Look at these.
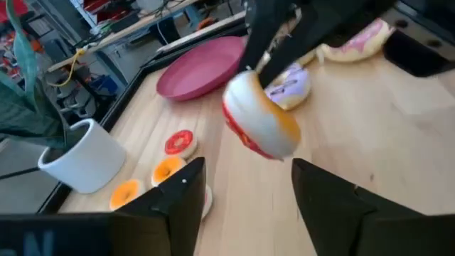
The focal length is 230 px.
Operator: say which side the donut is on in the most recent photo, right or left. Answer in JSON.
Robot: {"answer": "left"}
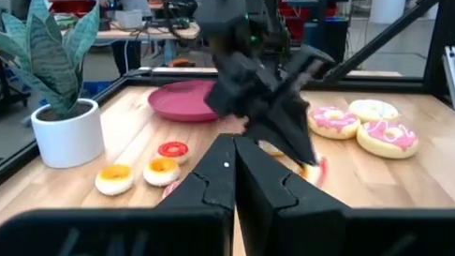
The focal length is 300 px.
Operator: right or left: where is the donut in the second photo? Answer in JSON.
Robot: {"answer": "right"}
